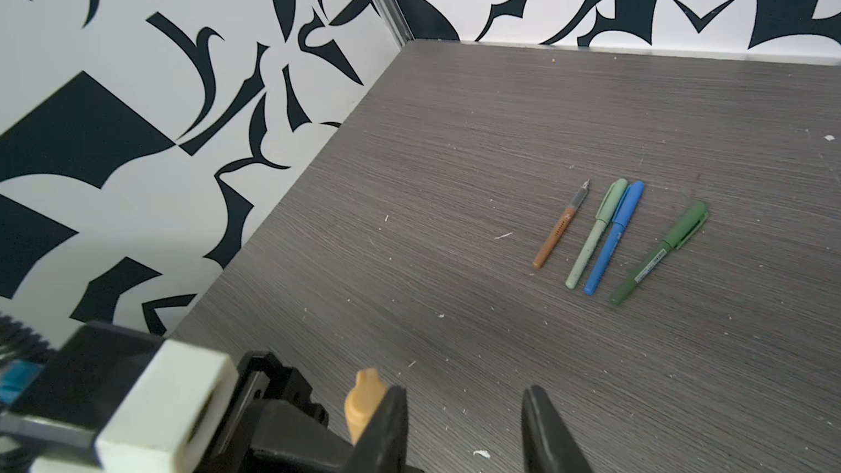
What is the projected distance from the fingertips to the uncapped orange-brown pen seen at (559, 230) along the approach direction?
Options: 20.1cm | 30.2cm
30.2cm

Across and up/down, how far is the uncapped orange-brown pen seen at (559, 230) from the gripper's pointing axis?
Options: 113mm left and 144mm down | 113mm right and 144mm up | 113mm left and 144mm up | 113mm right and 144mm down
113mm right and 144mm down

